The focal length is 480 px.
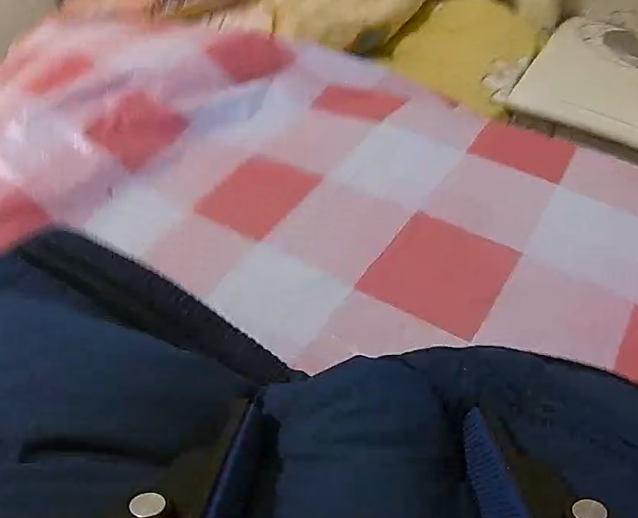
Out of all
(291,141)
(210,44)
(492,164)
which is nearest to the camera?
(492,164)

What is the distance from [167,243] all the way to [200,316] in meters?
0.107

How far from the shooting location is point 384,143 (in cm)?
27.4

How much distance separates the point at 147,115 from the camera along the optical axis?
301 millimetres

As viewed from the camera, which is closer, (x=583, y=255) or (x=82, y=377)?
(x=82, y=377)

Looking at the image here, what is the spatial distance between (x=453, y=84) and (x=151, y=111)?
0.461 metres

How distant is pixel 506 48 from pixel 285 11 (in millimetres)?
342

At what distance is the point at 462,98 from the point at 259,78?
371 millimetres

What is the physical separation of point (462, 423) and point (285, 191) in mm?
178

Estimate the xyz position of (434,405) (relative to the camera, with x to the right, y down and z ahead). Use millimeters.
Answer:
(28, 35, 110)

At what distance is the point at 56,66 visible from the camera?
0.336 m

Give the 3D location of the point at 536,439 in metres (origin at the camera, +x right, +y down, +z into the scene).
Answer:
(0.057, 0.047, 0.111)

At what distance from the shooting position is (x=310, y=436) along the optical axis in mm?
106

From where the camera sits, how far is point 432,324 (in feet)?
0.624

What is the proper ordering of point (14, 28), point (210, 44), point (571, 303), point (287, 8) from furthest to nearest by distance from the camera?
point (14, 28)
point (287, 8)
point (210, 44)
point (571, 303)

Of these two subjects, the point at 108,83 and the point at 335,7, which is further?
the point at 335,7

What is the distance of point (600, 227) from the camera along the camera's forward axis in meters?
0.208

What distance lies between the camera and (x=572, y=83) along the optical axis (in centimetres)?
57.2

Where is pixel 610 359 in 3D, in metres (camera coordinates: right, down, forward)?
(0.116, 0.038, 0.164)

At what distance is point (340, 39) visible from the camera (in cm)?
65.4

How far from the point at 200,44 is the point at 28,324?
0.274 m

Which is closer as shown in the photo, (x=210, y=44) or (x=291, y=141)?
(x=291, y=141)

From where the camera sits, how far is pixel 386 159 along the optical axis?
264 mm
